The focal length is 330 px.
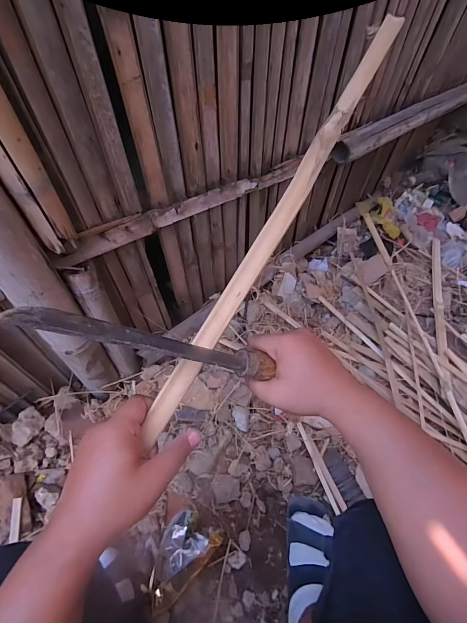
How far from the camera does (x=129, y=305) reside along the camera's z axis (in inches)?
26.52

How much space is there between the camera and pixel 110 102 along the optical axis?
427mm

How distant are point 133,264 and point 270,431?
462 mm

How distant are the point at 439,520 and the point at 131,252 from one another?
55.0cm

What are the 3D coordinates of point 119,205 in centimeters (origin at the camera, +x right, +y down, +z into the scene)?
(-18.2, -16.9, 52.5)

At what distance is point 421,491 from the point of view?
0.27 m

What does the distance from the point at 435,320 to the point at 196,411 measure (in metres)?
0.65

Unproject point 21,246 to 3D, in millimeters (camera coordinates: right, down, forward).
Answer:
(-267, -82, 414)

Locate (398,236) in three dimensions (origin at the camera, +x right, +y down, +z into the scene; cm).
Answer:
(51.5, -23.5, 102.4)

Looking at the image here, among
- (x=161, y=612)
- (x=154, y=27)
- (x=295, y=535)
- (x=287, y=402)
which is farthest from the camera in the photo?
(x=295, y=535)

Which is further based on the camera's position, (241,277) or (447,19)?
(447,19)

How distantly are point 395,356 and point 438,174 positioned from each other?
2.463 ft

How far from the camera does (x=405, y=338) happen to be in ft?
2.66

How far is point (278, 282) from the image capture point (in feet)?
2.89

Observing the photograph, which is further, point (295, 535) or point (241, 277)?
point (295, 535)

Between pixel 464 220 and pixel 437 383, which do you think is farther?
pixel 464 220

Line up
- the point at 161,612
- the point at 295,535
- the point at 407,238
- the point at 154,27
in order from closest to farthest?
the point at 154,27 → the point at 161,612 → the point at 295,535 → the point at 407,238

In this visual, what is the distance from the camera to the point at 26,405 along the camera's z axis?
2.242ft

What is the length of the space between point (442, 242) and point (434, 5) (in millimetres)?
580

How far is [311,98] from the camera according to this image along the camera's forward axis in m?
0.66

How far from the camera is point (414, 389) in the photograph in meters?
0.75

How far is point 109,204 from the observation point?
20.26 inches

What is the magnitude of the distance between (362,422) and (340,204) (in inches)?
34.09
